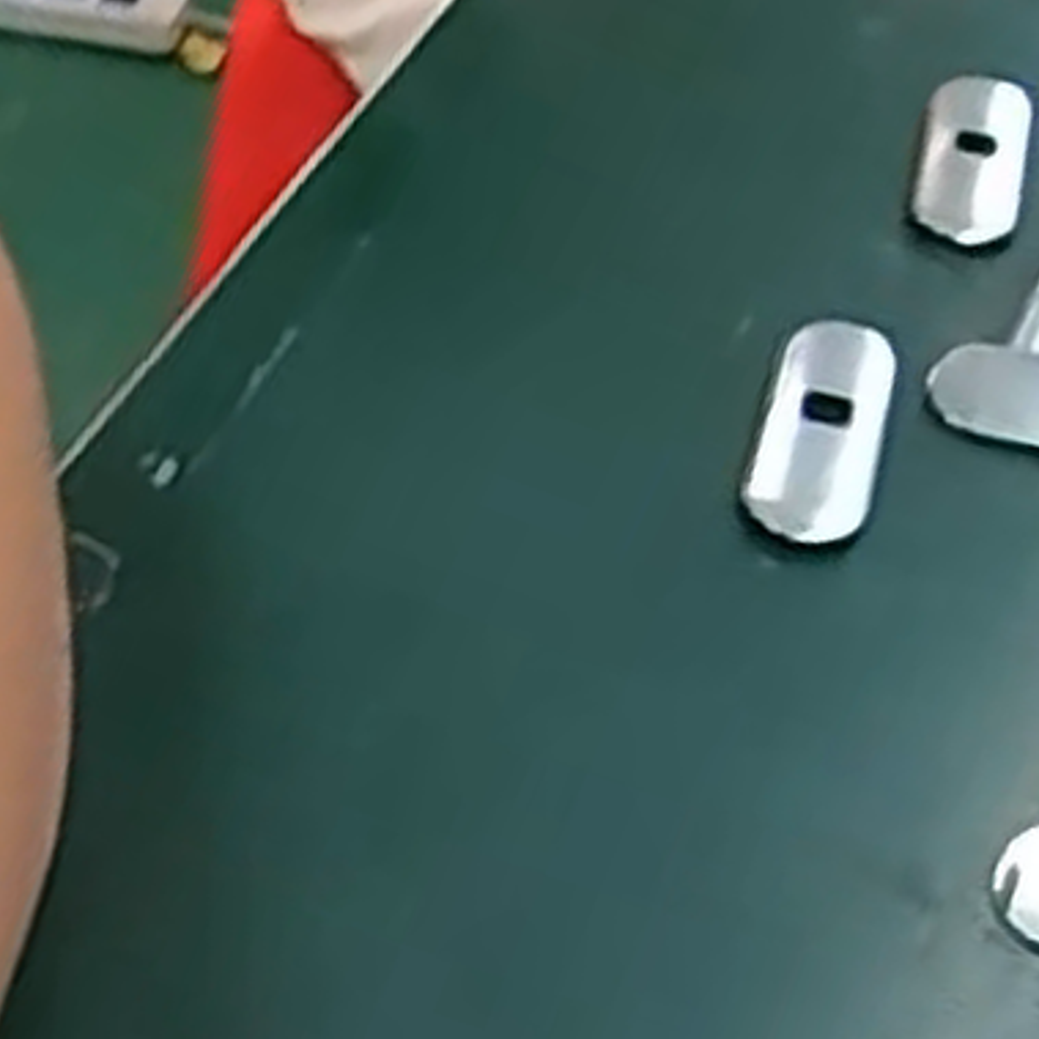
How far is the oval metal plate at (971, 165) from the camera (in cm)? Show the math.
Opposite edges: (985, 76), (956, 250)
Actual size: about 3.2 cm
Size in pixels = sqrt((985 - 956)^2 + (250 - 76)^2) = 176 px
Focal length: about 2080 px
Depth = focal length * actual size / size in pixels = 2080 * 3.2 / 176 = 37.8 cm
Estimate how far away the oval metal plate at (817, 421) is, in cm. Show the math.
Opposite edges: (853, 322), (792, 550)
Actual size: about 3.7 cm
Size in pixels = sqrt((853 - 792)^2 + (550 - 322)^2) = 236 px
Depth = focal length * actual size / size in pixels = 2080 * 3.7 / 236 = 32.6 cm
